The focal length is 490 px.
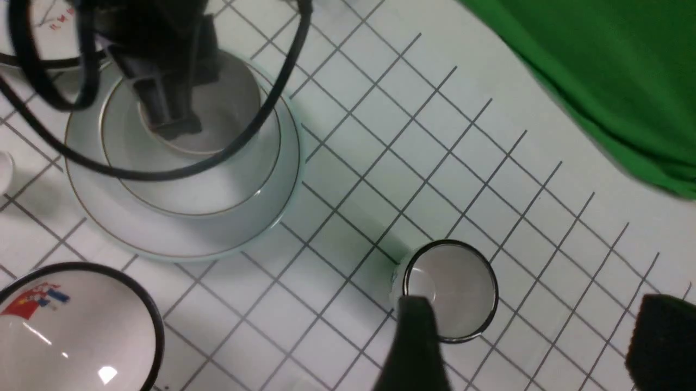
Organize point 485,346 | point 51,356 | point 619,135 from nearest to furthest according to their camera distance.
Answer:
1. point 51,356
2. point 485,346
3. point 619,135

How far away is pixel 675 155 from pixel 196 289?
18.76 inches

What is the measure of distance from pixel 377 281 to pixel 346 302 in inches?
1.32

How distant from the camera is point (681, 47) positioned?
411mm

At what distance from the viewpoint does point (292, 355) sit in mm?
406

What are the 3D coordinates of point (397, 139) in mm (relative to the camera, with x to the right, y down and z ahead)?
(37, -61, 462)

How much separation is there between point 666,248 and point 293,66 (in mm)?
424

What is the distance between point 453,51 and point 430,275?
0.227m

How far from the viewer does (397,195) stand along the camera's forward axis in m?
0.452

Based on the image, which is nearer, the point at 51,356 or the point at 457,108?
the point at 51,356

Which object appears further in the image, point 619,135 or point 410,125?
point 619,135

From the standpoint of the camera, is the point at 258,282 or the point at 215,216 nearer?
the point at 215,216

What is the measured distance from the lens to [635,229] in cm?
51.3

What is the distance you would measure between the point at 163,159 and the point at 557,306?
38.1cm

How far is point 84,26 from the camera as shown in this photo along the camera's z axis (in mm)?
234

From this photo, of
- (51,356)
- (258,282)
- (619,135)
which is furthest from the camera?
(619,135)

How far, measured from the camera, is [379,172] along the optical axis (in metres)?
0.452

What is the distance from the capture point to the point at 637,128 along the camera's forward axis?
0.501m

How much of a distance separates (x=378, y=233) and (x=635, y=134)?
11.38 inches

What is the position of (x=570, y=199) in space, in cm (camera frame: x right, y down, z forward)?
(21.4, -0.5, 49.9)

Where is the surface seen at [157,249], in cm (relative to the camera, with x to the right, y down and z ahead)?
(-15.2, 3.4, 37.6)

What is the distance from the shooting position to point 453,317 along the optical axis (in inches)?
15.48

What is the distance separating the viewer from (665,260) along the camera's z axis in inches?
20.32
